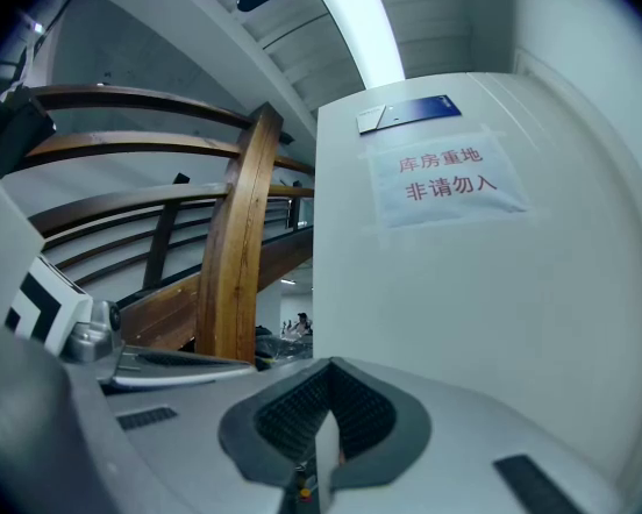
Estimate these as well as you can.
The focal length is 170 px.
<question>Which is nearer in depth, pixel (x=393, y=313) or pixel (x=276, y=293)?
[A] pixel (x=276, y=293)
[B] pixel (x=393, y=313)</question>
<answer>B</answer>
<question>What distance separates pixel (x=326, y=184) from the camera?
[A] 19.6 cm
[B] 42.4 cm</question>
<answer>B</answer>
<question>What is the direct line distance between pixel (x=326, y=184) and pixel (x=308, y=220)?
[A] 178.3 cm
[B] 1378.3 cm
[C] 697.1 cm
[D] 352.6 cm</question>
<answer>D</answer>
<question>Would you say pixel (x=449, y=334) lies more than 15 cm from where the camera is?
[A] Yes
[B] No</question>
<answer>A</answer>
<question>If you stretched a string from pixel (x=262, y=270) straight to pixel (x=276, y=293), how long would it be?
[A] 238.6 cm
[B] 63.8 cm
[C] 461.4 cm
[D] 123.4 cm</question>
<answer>A</answer>
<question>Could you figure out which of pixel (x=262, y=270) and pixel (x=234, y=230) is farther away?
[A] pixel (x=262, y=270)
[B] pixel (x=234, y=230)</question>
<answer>A</answer>
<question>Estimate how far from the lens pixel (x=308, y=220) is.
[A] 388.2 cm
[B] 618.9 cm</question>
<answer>A</answer>
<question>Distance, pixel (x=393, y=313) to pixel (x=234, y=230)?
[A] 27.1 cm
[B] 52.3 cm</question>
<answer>B</answer>
